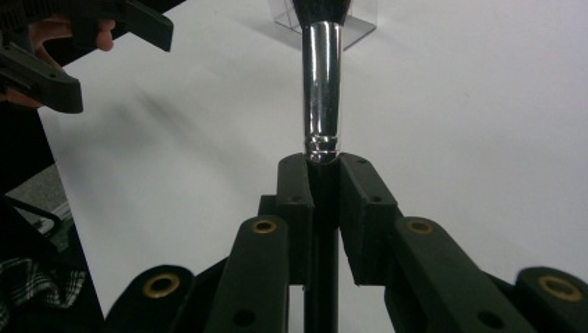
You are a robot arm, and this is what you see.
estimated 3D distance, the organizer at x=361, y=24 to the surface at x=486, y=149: 19.5 centimeters
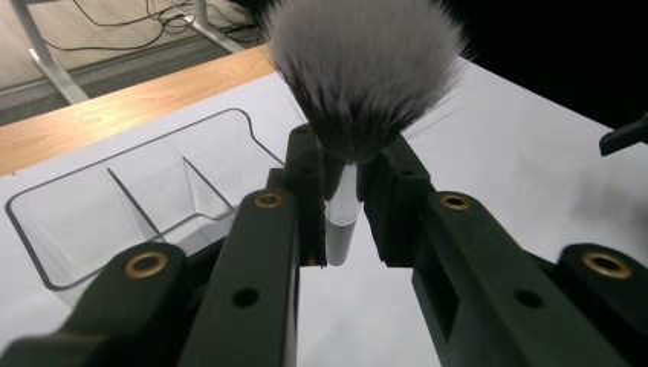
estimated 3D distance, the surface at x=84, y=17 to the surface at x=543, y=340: 242.3 centimeters
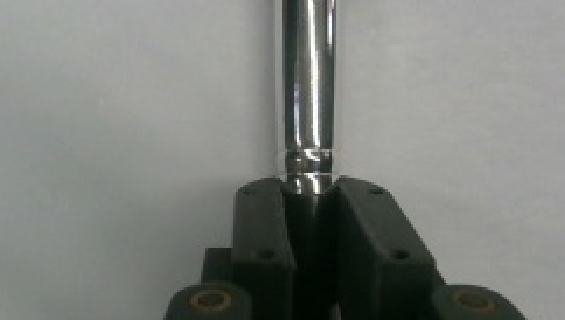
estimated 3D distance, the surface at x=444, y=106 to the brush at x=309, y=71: 3.8 centimeters
